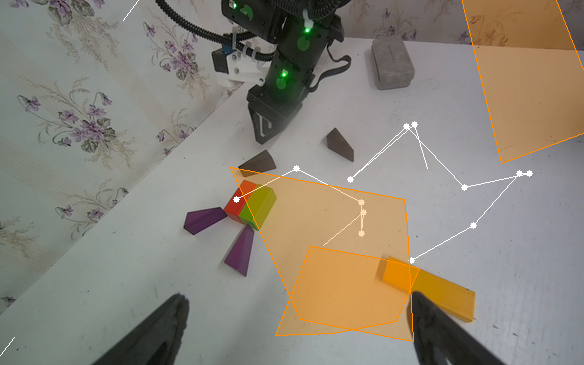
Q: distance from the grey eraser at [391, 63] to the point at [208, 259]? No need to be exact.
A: Taking depth into account, the grey eraser at [391, 63] and the point at [208, 259] are 50 cm apart.
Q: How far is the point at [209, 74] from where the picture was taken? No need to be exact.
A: From where the picture was taken, the point at [209, 74] is about 58 cm away.
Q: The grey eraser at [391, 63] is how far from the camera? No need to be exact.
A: The depth of the grey eraser at [391, 63] is 47 cm.
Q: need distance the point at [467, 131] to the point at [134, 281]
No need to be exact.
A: Measured in 3D, the distance from the point at [467, 131] to the point at [134, 281] is 59 cm.
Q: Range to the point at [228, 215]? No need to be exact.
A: The z-distance from the camera to the point at [228, 215] is 38 cm.
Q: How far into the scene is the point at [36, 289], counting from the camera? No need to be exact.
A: Looking through the camera, the point at [36, 289] is about 39 cm away.
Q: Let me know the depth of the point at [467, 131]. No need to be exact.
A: The depth at the point at [467, 131] is 37 cm.
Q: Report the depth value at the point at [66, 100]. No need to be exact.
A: Relative to the camera, the point at [66, 100] sits at a depth of 39 cm.
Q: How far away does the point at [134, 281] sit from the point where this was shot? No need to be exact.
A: From the lens, the point at [134, 281] is about 36 cm away.
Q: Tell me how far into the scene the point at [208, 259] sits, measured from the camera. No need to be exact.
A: The camera is separated from the point at [208, 259] by 35 cm.
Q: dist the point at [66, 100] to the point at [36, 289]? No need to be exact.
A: Measured point to point, the point at [66, 100] and the point at [36, 289] are 30 cm apart.
